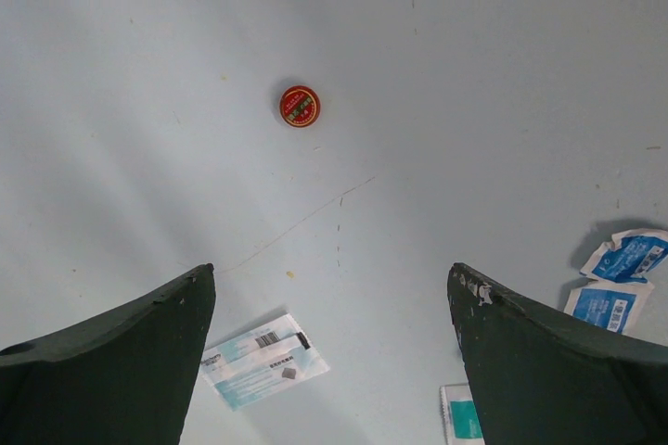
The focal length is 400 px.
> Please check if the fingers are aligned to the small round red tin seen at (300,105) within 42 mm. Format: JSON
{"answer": true}
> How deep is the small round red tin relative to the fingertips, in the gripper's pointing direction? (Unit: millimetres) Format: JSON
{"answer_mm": 139}
